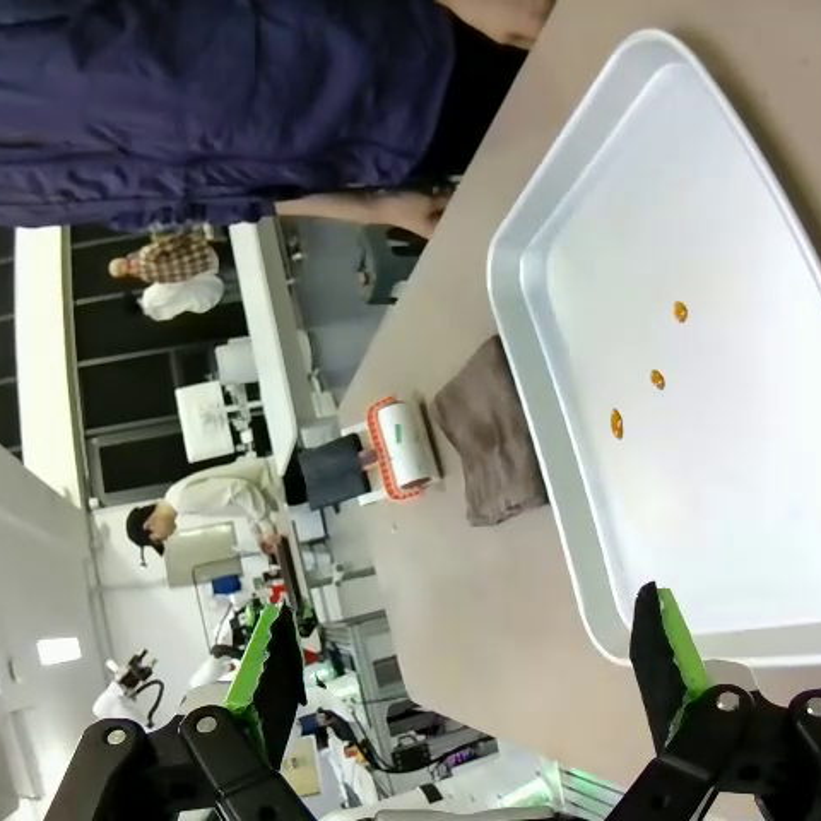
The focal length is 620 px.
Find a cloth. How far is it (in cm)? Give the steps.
Position in the image: (478, 409)
Edge pixels: (463, 368), (512, 518)
Span in pixels = √((512 − 463)² + (518 − 368)²) = 158 px
True span ≈ 16.1 cm
Depth = focal length × true span ÷ span in pixels = 620 × 16.1 ÷ 158 = 63.2 cm
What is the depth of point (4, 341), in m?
5.271
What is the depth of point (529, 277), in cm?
49.2
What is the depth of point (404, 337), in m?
0.803
